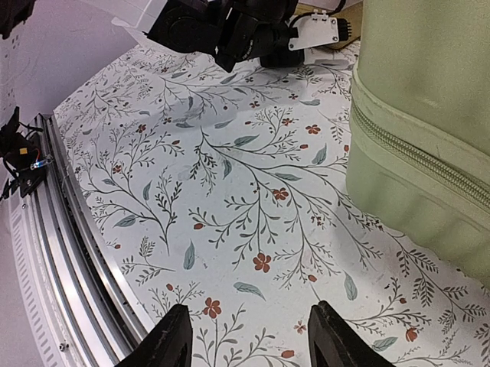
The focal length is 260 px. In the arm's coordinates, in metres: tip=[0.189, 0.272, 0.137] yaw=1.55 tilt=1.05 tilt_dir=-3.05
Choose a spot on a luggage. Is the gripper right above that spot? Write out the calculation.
Luggage: at (419, 168)
Where the gripper would land: (281, 326)
Offset right in the picture: about 0.094 m
Offset up in the picture: about 0.064 m
Picture right, in the arm's axes = (cos(yaw), sin(yaw)) = (cos(1.55), sin(1.55)) = (0.021, 1.000)
Picture up, in the arm's axes = (-sin(yaw), cos(yaw)) = (-1.000, 0.021)
Move = offset right * picture right + offset up * picture up = 0.094 * (0.021, 1.000) + 0.064 * (-1.000, 0.021) = (-0.062, 0.095) m
New position = tip + move = (0.189, 0.272) + (-0.062, 0.095) = (0.127, 0.367) m
Distance to move = sqrt((-0.062)^2 + 0.095^2) = 0.113 m
Lined up (within 0.02 m)? 0.113 >= 0.02, so no
